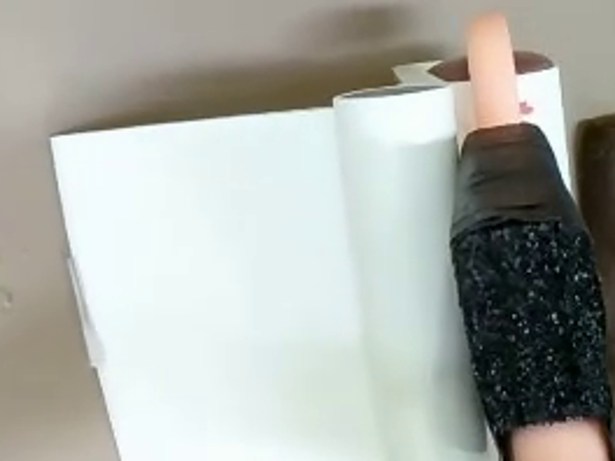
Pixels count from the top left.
Estimate depth: pixel (294, 299). Answer: Approx. 20.3 centimeters.
What is the direct line distance between pixel (294, 299) and pixel (271, 273)? Answer: Approx. 0.8 centimeters.
Give me the depth of pixel (576, 236). Answer: Approx. 11.1 centimeters.
Identify the one closer to the camera: pixel (369, 185) or pixel (19, 327). Answer: Pixel (369, 185).
Pixel (271, 273): less than 8.3 centimeters from camera? Answer: No.
Compared with pixel (315, 22), is pixel (348, 355) closer to the camera? Answer: Yes.
